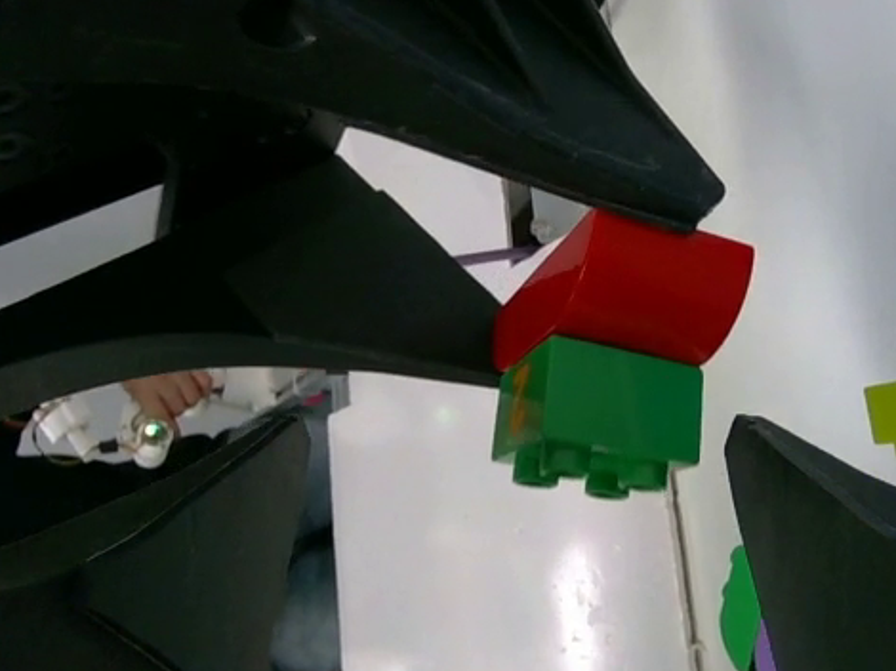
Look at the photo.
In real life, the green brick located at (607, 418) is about 0.040 meters long.
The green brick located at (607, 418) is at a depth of 0.134 meters.
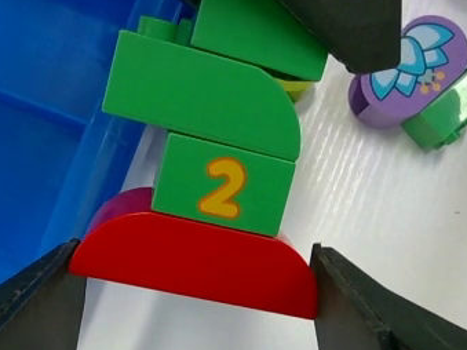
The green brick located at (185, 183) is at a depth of 0.127 meters.
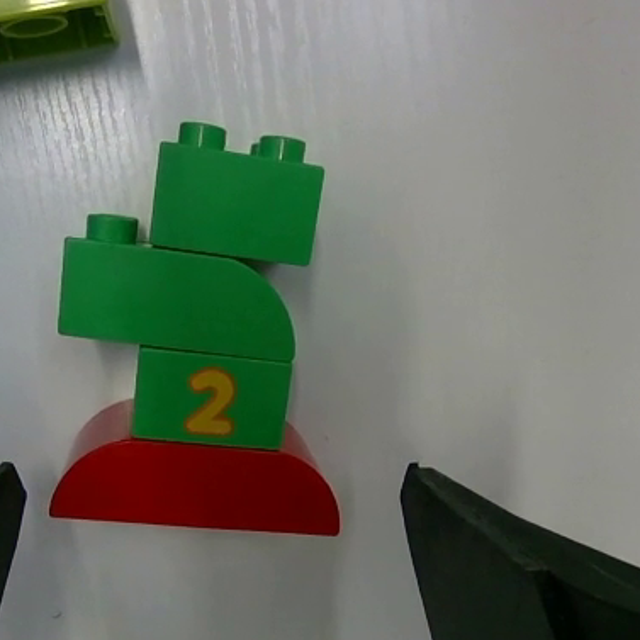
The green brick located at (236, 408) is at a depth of 0.138 meters.
